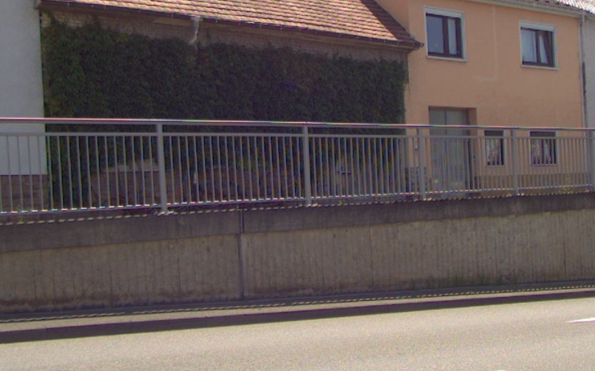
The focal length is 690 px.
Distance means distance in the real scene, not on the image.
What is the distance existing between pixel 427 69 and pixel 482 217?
32.0 feet

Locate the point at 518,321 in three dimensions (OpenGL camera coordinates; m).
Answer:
(2.92, -1.74, -9.18)

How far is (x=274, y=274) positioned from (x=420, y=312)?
7.50 feet

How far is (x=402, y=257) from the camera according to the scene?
1201cm

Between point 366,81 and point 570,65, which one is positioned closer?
point 366,81

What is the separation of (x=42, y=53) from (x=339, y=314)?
9415 mm

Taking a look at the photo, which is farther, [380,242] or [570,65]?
[570,65]

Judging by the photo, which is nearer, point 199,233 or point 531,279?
point 199,233

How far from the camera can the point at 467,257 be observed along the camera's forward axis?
42.4 feet

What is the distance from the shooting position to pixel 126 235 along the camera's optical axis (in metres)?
9.26

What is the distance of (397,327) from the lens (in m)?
8.44

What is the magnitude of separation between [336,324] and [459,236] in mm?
4967

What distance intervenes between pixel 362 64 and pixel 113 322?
44.7 feet

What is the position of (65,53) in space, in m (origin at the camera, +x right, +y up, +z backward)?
(-5.10, 2.78, -14.96)

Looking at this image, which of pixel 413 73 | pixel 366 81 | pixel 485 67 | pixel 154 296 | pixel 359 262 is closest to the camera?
pixel 154 296

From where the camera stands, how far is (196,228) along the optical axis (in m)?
9.83

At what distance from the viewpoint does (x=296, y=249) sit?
10.8 metres

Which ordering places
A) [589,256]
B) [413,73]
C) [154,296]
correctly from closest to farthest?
[154,296] → [589,256] → [413,73]

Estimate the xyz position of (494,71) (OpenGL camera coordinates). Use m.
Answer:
(6.70, 3.72, -23.82)

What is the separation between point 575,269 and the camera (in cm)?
1449

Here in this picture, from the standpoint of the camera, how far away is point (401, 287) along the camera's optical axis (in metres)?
11.6

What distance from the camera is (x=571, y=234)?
47.5 feet

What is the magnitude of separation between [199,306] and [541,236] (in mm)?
8004
